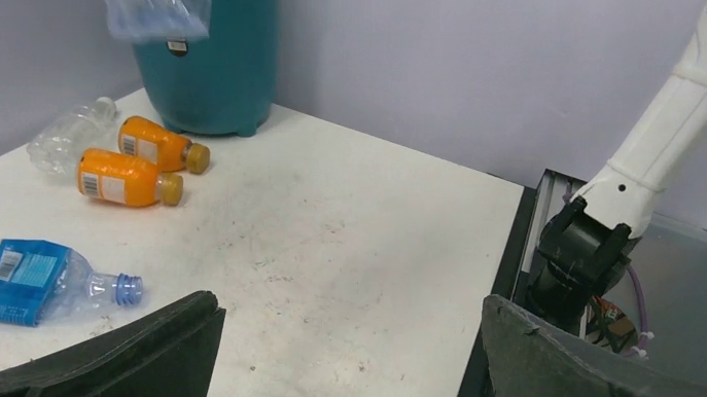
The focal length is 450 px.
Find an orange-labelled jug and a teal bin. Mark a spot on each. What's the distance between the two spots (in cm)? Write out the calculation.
Orange-labelled jug: pixel (119, 178), depth ≈ 54.6 cm
Teal bin: pixel (207, 76), depth ≈ 62.2 cm
Difference across the image ≈ 17.5 cm
Depth difference = 62.2 - 54.6 = 7.6 cm
Straight-line distance = sqrt(difference across the image^2 + depth difference^2) = sqrt(17.5^2 + 7.6^2) = 19.1 cm
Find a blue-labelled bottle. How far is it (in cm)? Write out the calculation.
Position in the image: (22, 282)
Edge pixels: (32, 326), (38, 240)
Size in the image = sqrt((38 - 32)^2 + (326 - 240)^2) = 86 px
Physical size ≈ 9.1 cm
Distance from the camera = focal length * physical size / size in the image = 450 * 9.1 / 86 = 47.6 cm
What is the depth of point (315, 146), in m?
0.74
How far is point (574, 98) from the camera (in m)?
0.67
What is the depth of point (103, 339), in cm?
9.8
